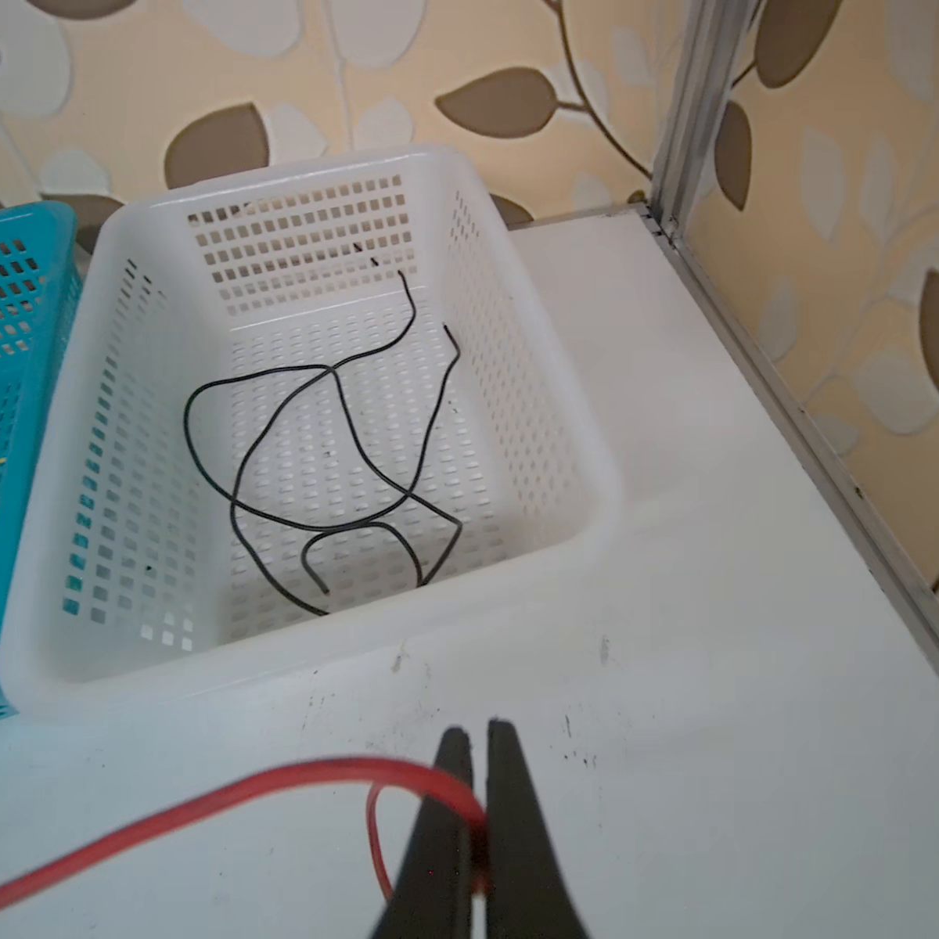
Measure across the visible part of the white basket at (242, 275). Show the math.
Physical size ≈ 26.0 cm
Edges: (35, 478), (559, 347)
Apparent size = √((559 - 35)² + (478 - 347)²) = 540 px
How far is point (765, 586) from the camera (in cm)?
31.1
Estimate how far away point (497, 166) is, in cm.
50.9
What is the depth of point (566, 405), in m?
0.259
